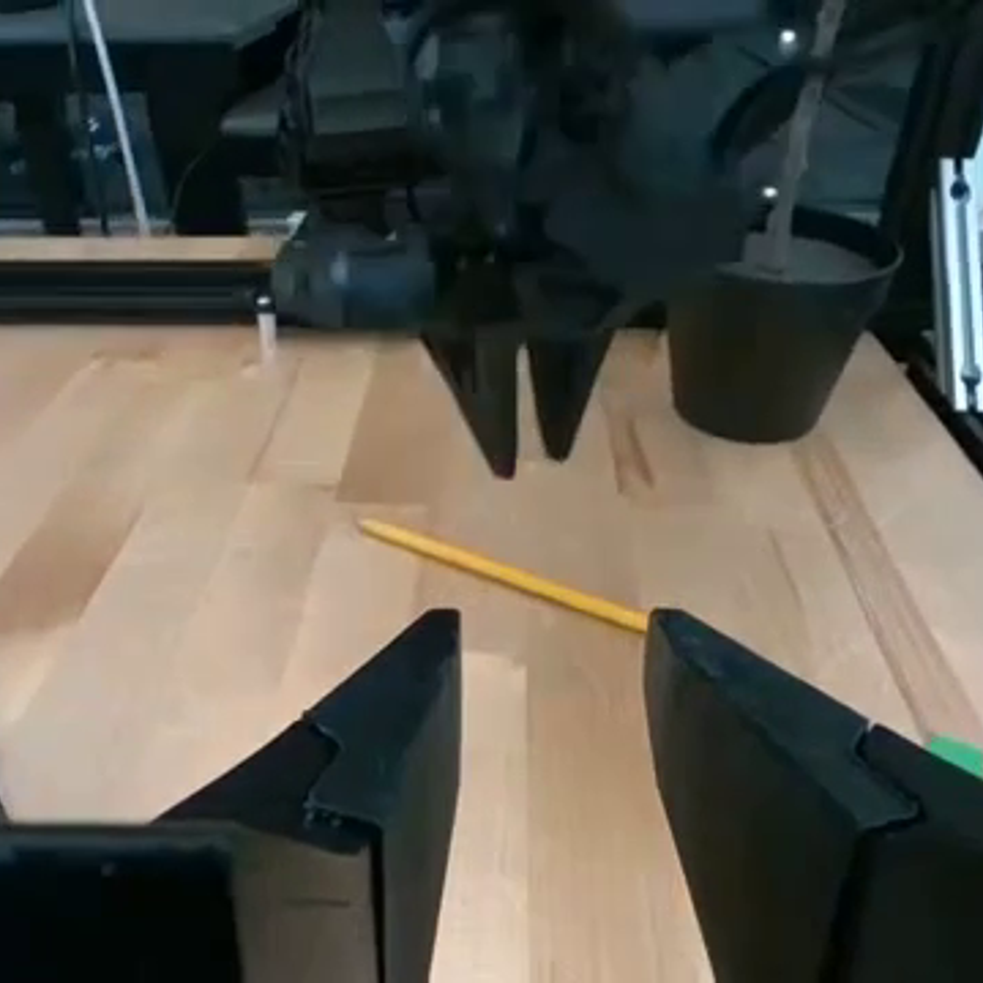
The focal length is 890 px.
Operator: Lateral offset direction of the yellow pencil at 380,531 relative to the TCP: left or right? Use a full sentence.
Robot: To grasp the yellow pencil at 380,531, the jaws have to slide left.
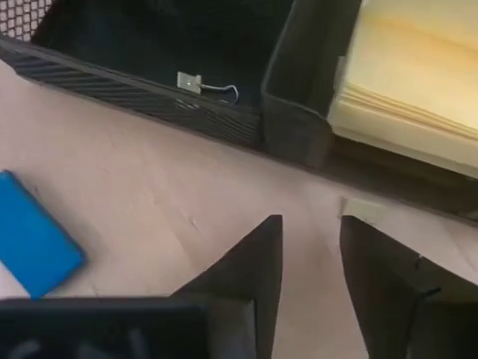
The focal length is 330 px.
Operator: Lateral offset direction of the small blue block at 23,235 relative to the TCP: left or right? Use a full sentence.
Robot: To grasp the small blue block at 23,235, the jaws have to slide left.
